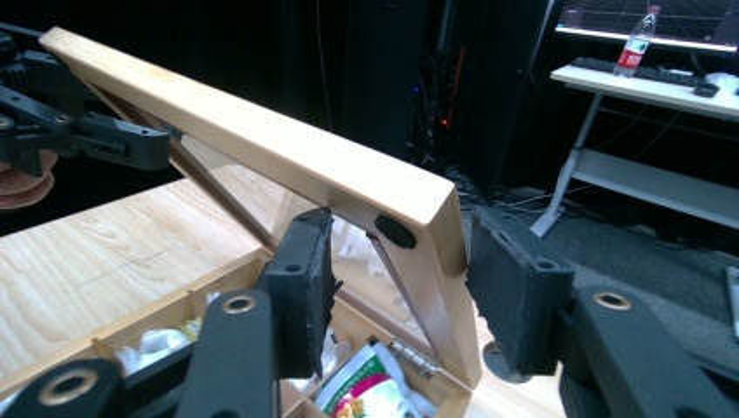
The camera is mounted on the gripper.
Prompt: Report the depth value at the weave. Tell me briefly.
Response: This photo doesn't show any weave.

